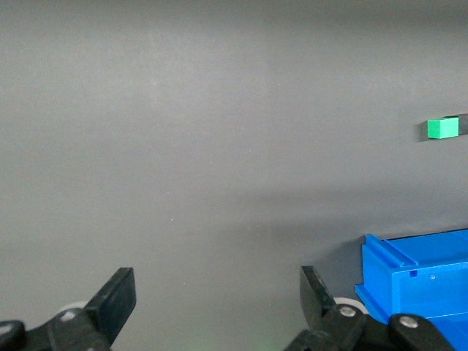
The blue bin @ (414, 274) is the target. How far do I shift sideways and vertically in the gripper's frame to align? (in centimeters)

You'd move 30.3 centimeters right and 12.1 centimeters down.

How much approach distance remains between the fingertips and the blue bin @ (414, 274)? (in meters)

0.287 meters ahead.

